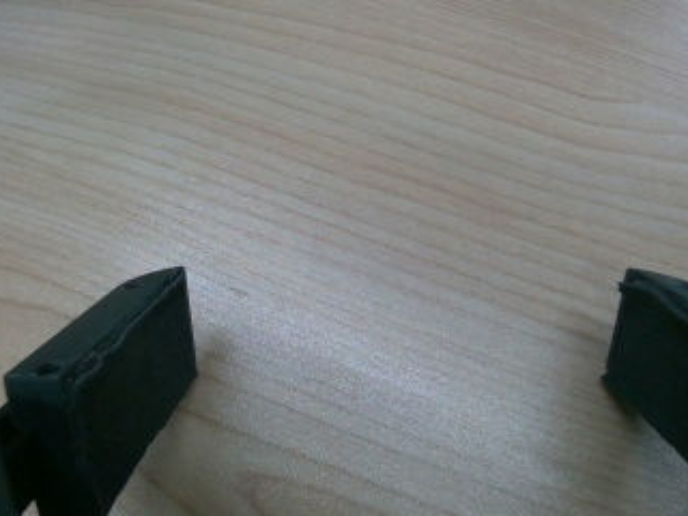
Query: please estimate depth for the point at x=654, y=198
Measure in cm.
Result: The camera is 11.5 centimeters from the point at x=654, y=198.
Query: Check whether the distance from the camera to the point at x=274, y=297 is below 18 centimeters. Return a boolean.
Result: True
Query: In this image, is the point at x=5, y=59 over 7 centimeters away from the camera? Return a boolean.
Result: True
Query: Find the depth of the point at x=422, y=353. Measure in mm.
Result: Approximately 100 millimeters.
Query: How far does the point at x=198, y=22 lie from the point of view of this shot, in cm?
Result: 15.1 centimeters or so.
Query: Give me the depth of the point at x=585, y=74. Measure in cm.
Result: Depth: 13.5 centimeters.
